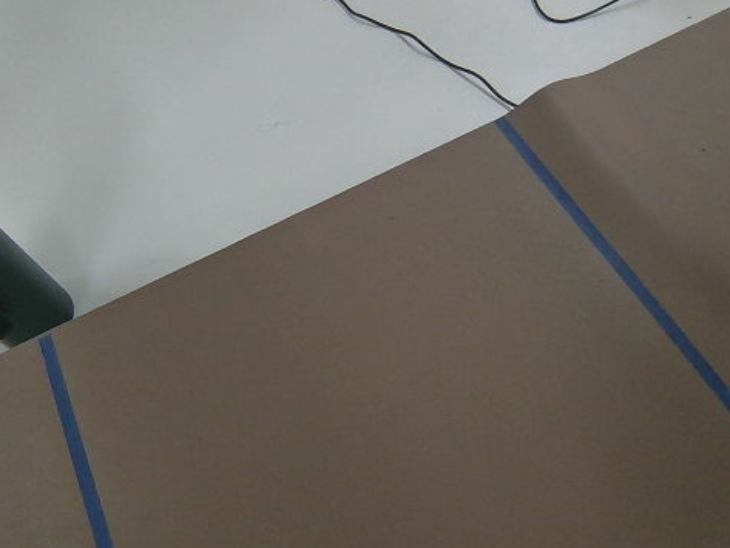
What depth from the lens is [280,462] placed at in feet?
1.579

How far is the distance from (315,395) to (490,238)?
178 millimetres

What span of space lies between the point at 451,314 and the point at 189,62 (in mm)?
497

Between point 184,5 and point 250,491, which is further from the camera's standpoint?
point 184,5

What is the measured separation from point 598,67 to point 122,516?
624 mm

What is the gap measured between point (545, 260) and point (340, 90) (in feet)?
1.179

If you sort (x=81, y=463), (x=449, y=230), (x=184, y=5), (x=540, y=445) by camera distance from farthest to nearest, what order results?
(x=184, y=5) > (x=449, y=230) > (x=81, y=463) > (x=540, y=445)

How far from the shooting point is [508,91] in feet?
2.486

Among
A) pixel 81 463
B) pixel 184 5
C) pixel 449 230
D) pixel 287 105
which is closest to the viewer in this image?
pixel 81 463

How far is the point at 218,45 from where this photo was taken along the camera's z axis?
850 millimetres

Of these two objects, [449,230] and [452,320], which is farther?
[449,230]

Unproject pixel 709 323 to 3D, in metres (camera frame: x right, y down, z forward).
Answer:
(0.240, 0.034, 0.487)

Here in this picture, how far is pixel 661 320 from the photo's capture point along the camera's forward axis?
0.494 metres

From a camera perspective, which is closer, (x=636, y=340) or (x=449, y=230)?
(x=636, y=340)

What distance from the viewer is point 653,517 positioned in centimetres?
42.9

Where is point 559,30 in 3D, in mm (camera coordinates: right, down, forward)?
(216, -271, 794)

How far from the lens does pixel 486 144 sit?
59.2cm

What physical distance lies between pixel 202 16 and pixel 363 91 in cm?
24.1

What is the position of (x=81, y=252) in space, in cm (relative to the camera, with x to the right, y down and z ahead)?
(-27.7, -2.1, 72.0)

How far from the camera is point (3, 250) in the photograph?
0.586 meters

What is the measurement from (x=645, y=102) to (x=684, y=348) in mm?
225

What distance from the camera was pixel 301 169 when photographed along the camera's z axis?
0.739 meters

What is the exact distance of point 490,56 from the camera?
787mm
